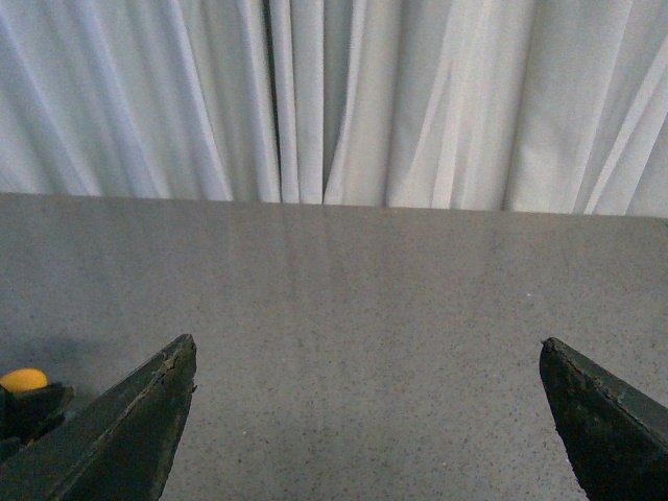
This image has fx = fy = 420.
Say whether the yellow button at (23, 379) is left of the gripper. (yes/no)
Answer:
yes
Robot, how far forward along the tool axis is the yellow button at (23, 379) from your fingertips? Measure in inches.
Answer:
6
